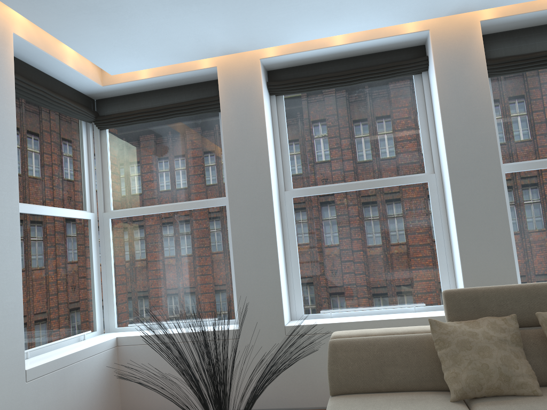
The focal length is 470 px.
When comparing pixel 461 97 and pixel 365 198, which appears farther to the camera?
pixel 365 198

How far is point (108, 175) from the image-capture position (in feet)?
15.7

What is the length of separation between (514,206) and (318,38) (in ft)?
7.10

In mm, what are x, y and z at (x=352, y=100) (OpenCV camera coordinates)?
(728, -965, 4375)

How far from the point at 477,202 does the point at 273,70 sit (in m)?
2.16

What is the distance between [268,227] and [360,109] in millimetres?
1398

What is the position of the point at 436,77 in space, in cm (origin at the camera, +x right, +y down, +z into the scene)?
(133, -104, 388)

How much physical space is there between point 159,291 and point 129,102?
1.90 meters

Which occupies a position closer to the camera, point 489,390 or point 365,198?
point 489,390

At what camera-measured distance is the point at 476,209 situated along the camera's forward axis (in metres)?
3.73

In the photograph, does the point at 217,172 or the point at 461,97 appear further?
the point at 217,172

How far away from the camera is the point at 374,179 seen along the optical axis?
168 inches

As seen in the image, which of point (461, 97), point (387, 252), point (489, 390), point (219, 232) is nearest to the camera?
point (489, 390)

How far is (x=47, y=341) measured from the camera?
3.81 meters

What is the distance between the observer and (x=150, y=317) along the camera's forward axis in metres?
4.54

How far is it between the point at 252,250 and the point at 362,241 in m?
0.99

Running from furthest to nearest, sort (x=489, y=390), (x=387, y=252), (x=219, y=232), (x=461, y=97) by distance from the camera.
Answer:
(x=219, y=232) > (x=387, y=252) > (x=461, y=97) > (x=489, y=390)

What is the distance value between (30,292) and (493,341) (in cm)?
330

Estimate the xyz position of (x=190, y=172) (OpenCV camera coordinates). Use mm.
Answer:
(-810, -315, 4622)

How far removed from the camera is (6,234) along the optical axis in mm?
3072

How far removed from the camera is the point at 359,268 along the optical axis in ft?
13.8

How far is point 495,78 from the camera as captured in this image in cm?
415

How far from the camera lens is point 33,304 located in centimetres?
371
